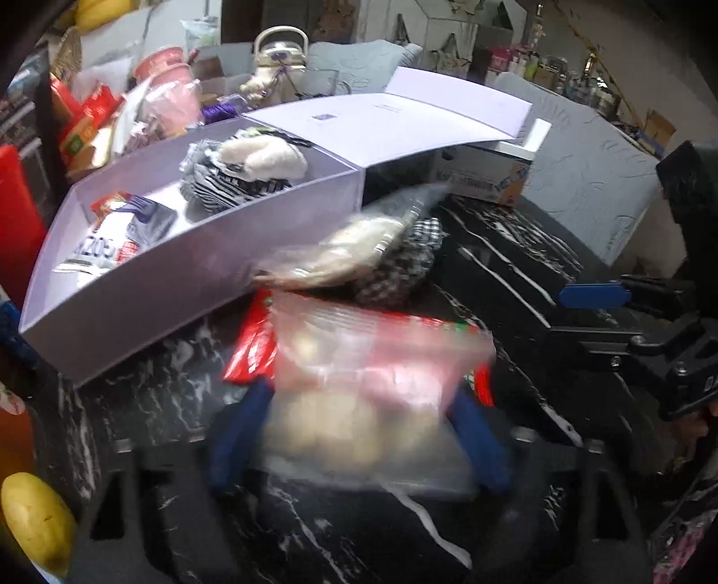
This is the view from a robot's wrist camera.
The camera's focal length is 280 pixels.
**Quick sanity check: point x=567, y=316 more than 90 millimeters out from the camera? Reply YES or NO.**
YES

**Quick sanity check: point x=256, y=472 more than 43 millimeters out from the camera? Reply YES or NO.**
YES

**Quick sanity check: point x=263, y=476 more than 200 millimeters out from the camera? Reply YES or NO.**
NO

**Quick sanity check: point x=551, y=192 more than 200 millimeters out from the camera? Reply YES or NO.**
YES

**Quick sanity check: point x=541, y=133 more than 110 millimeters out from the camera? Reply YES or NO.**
YES

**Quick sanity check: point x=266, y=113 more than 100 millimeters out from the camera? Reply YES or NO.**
YES

